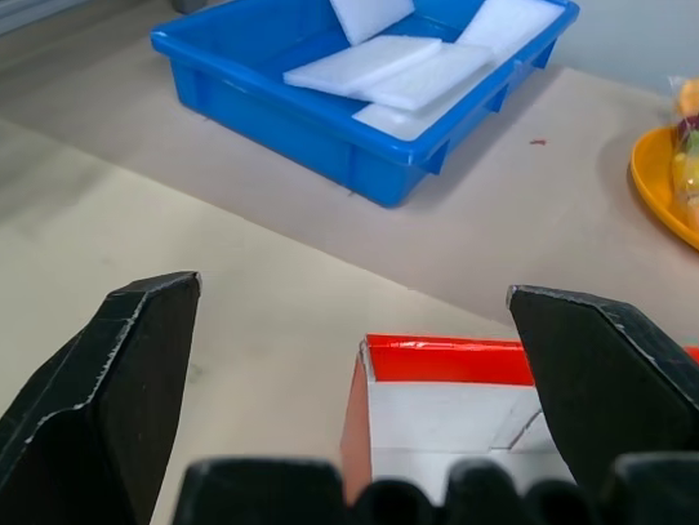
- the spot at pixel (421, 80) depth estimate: 17.1in
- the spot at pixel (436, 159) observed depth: 14.2in
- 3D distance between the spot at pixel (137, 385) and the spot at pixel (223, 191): 11.8in
